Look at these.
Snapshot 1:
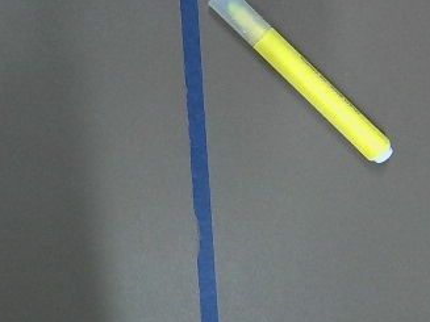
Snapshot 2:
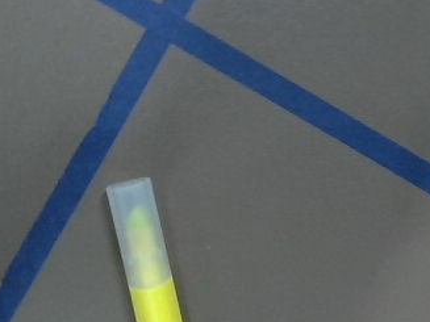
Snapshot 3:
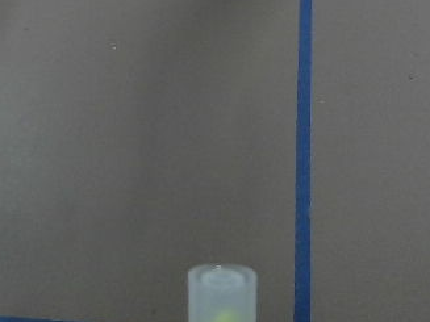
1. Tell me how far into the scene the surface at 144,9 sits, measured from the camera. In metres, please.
Somewhere near 0.536 m.
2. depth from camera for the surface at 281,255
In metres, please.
Maybe 0.398 m.
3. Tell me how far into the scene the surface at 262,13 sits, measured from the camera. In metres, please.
It's about 0.494 m away.
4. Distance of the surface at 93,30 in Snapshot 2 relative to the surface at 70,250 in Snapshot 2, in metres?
That's roughly 0.078 m.
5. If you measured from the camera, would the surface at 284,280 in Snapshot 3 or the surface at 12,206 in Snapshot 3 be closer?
It's the surface at 284,280 in Snapshot 3.
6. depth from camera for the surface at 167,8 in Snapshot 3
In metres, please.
Somewhere near 0.528 m.
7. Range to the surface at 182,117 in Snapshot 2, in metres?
Somewhere near 0.216 m.
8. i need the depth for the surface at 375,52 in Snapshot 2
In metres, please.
I'd say 0.227 m.
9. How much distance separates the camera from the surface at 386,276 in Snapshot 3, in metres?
Roughly 0.374 m from the viewpoint.
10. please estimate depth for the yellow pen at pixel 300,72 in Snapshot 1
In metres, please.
Somewhere near 0.340 m.
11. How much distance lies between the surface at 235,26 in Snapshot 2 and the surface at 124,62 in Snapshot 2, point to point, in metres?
About 0.042 m, straight-line.
